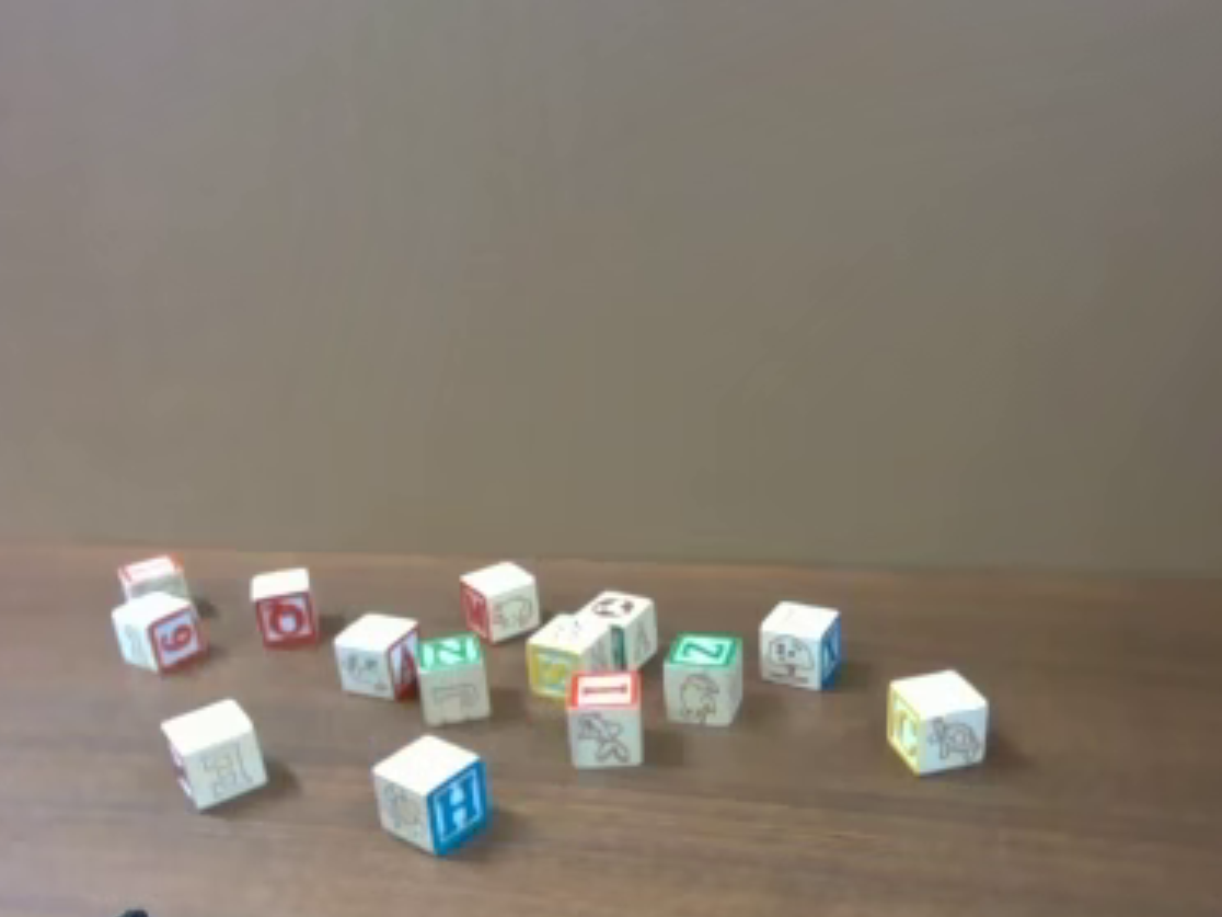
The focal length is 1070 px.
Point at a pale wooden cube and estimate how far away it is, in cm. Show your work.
Pixel: (211, 737)
Edge pixels: (201, 708), (230, 795)
Apparent span = sqrt((230 - 201)^2 + (795 - 708)^2) = 92 px
True span ≈ 3.9 cm
Depth = focal length * true span / apparent span = 1070 * 3.9 / 92 = 45.4 cm
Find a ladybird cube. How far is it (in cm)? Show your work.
Pixel: (701, 672)
Edge pixels: (702, 635), (702, 724)
Apparent span = 724 - 635 = 89 px
True span ≈ 4.0 cm
Depth = focal length * true span / apparent span = 1070 * 4.0 / 89 = 48.1 cm
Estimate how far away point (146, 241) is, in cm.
62.2
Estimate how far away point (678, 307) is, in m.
0.584
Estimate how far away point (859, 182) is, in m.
0.539
